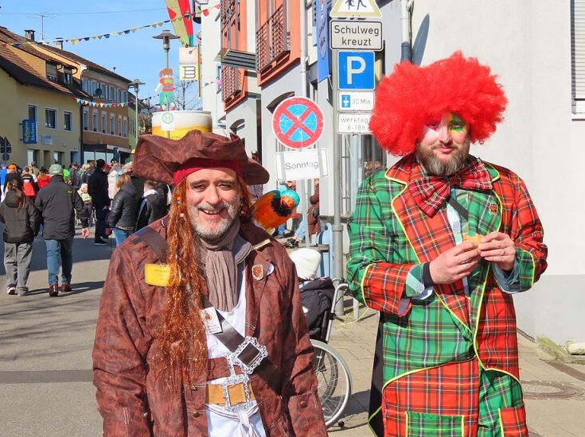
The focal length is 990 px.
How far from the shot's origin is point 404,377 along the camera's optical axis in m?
3.33

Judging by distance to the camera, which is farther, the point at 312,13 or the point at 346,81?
the point at 312,13

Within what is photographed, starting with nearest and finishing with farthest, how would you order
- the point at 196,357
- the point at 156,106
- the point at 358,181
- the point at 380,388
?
the point at 196,357 < the point at 380,388 < the point at 358,181 < the point at 156,106

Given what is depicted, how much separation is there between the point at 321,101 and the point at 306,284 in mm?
11785

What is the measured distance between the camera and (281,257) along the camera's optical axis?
3.01 metres

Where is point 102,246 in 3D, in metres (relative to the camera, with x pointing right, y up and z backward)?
(-4.37, -0.65, -22.73)

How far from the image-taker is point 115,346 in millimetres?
2794

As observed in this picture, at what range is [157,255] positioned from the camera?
2.88 m

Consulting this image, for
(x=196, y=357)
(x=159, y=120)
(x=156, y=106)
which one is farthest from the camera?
(x=156, y=106)

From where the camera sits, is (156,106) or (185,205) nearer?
(185,205)

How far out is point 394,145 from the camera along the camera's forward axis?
3.61 meters

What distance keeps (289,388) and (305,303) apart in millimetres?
3595

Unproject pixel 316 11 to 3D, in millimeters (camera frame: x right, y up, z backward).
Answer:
(414, 3598, -17223)

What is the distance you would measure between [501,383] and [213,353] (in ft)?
3.38

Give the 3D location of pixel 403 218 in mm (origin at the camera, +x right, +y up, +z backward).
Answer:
(377, 1, -3404)

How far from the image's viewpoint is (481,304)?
10.8ft

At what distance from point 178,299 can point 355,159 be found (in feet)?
44.9

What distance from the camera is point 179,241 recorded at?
2.91 m

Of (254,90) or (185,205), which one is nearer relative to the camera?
(185,205)

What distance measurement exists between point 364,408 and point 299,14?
13.9 meters

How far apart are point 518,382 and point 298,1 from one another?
17.7 meters

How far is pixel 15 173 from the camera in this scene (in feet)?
47.6

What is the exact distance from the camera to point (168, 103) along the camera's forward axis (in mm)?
47228
